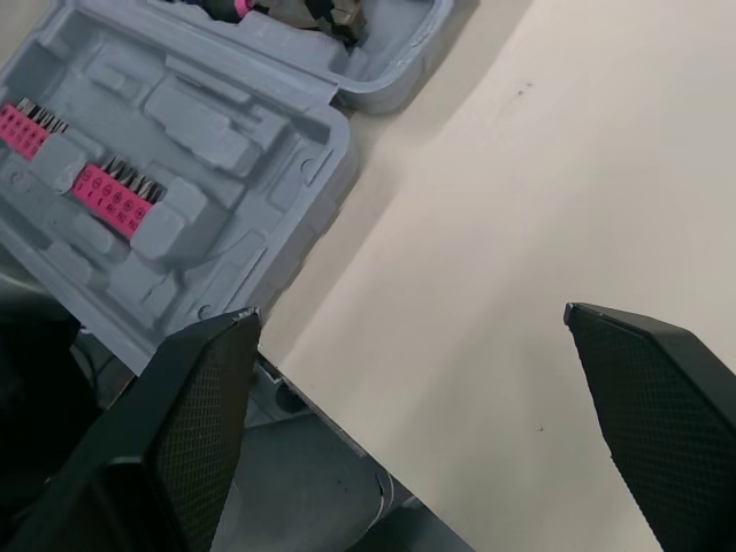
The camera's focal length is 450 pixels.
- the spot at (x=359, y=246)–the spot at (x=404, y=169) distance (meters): 0.035
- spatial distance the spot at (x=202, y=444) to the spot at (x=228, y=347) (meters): 0.019
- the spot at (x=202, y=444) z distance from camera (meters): 0.068
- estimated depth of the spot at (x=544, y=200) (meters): 0.155
